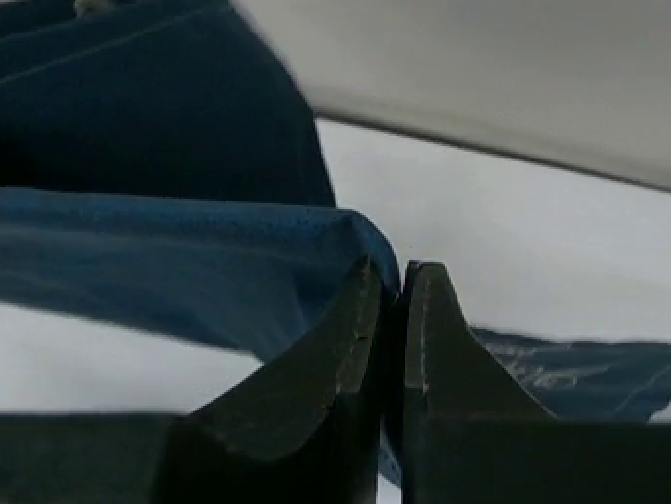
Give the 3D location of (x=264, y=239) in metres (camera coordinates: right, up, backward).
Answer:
(-0.013, 0.003, -0.154)

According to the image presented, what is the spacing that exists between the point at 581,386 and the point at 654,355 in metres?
0.053

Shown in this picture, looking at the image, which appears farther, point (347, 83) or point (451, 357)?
point (347, 83)

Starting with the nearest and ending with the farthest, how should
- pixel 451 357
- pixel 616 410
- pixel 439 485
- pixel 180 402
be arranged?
pixel 439 485 → pixel 451 357 → pixel 616 410 → pixel 180 402

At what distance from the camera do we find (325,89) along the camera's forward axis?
65.6cm

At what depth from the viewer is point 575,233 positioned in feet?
1.824

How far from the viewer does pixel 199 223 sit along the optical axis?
15.7 cm

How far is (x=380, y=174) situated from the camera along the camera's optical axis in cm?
63.5

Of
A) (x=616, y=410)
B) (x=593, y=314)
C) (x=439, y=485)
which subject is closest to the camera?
(x=439, y=485)

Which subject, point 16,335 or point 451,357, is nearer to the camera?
point 451,357

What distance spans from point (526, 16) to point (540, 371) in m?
0.233

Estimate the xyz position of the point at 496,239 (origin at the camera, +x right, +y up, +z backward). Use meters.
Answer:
(0.122, 0.010, -0.575)

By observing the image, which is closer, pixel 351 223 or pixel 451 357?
pixel 451 357

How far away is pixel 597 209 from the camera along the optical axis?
559 mm

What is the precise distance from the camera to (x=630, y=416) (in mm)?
489

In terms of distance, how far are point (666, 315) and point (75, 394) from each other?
44.6 cm

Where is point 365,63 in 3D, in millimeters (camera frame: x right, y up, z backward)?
(23, 144, -586)

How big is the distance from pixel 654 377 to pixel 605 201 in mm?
137

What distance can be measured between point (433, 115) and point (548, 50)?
6.14 inches

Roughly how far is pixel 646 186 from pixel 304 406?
0.538 metres

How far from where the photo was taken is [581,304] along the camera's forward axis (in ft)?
1.746

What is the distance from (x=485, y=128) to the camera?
59.9cm

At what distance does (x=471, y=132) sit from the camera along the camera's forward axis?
61.4 cm
